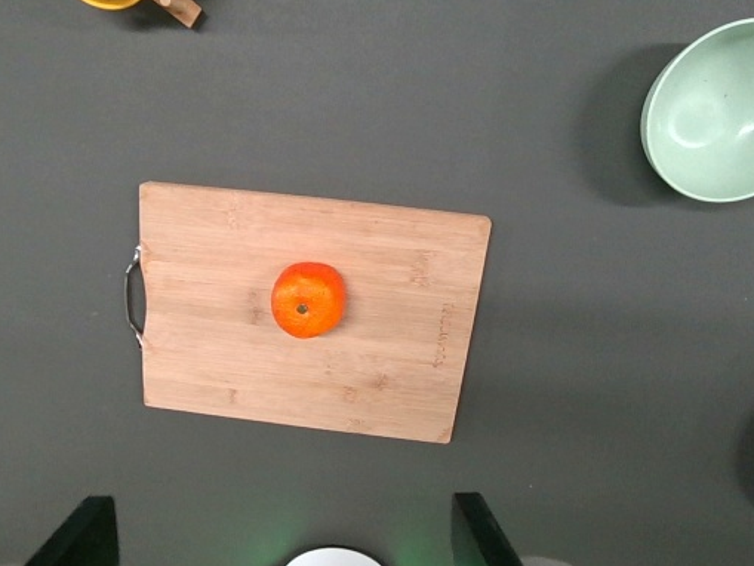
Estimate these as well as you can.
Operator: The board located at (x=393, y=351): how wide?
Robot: 32.5 centimetres
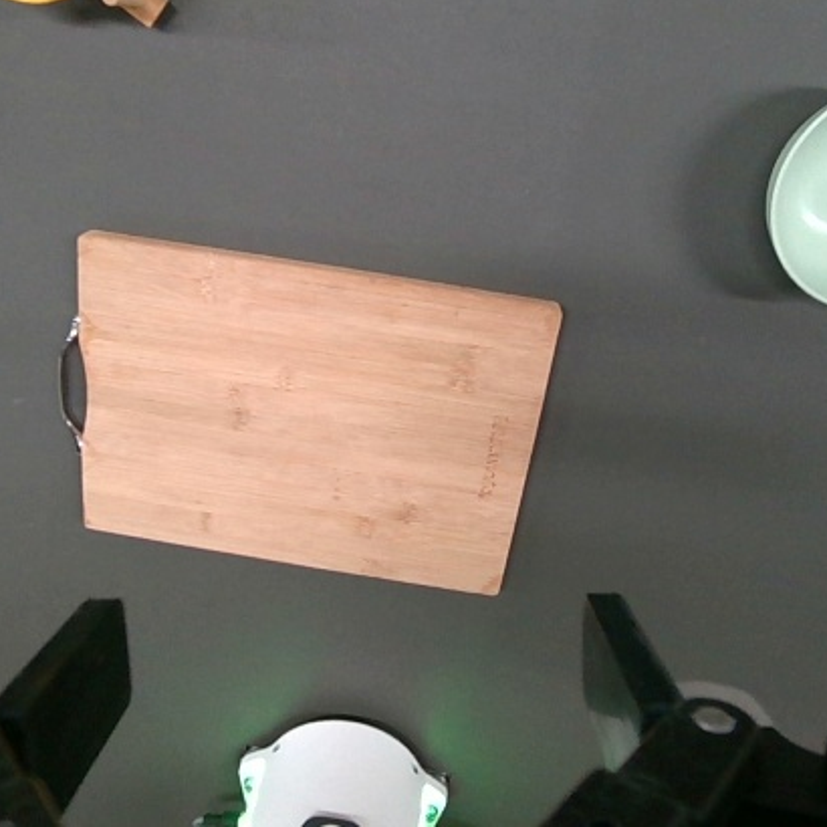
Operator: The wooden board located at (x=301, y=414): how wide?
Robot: 32.5 centimetres
